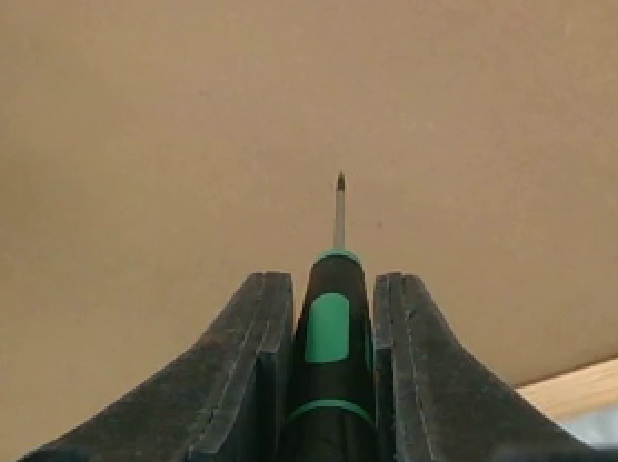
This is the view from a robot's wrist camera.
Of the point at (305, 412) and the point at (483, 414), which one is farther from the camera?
the point at (305, 412)
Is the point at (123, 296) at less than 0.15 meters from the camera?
no
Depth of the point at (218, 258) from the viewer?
0.328 meters
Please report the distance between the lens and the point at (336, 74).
0.320 meters
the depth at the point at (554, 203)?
0.299 meters
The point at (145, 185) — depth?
0.337 meters
